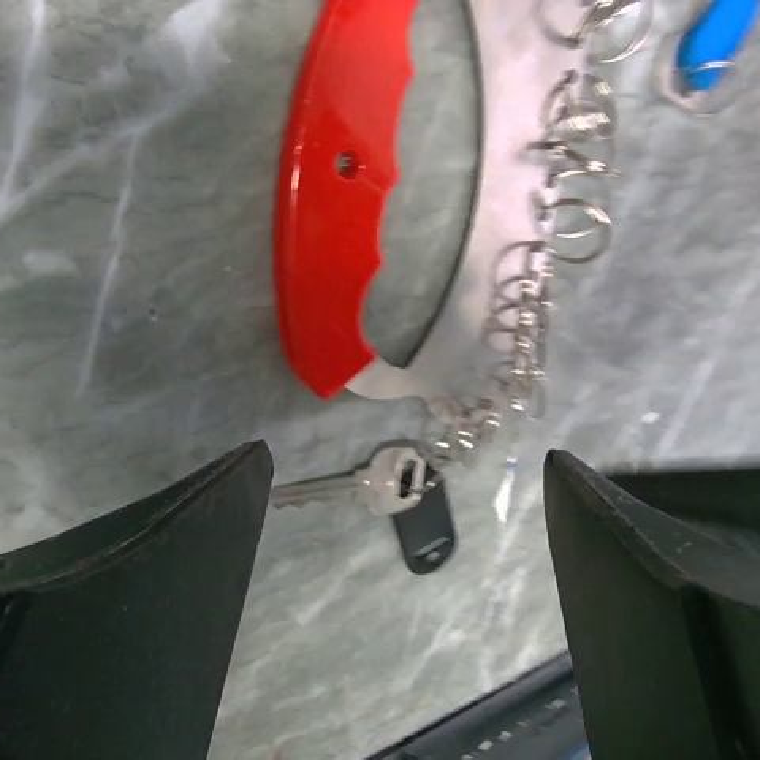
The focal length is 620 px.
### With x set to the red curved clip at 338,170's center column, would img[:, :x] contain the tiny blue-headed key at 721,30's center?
No

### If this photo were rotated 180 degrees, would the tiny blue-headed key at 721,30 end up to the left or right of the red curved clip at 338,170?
Left

